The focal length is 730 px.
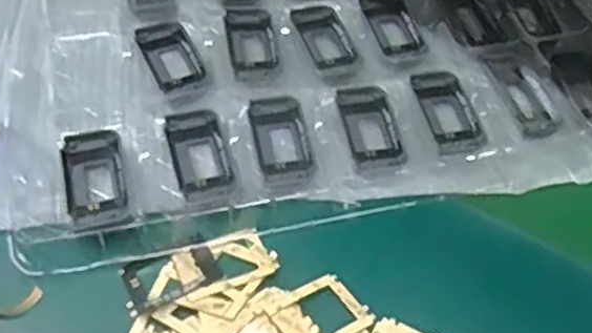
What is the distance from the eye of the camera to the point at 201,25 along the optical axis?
21.76 inches

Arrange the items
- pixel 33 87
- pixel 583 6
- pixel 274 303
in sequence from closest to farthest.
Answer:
pixel 274 303 → pixel 33 87 → pixel 583 6

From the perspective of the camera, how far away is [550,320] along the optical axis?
16.55 inches

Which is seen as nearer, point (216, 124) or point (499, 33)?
point (216, 124)

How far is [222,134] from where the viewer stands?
487 mm

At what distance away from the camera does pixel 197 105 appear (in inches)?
19.88

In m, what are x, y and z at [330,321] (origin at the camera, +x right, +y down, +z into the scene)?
(0.019, 0.087, 0.414)

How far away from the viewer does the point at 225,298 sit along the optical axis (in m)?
0.419

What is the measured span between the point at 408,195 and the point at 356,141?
52mm

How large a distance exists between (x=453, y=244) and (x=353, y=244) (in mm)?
63

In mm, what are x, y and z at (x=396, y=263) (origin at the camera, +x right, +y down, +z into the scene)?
(61, 59, 446)

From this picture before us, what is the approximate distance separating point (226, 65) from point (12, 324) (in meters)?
0.223

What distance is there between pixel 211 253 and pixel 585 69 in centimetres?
31.8

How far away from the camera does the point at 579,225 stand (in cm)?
49.7

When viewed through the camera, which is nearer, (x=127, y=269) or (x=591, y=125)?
(x=127, y=269)

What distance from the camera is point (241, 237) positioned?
45.3 centimetres

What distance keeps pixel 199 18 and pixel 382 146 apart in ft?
0.586

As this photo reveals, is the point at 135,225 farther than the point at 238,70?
No

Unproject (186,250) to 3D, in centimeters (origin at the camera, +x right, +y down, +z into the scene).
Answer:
(-6.6, 5.1, 44.7)

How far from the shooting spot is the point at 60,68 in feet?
1.724

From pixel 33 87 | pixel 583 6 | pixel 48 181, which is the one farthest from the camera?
pixel 583 6

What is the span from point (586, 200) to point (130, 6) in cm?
36.4

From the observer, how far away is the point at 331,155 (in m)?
0.482
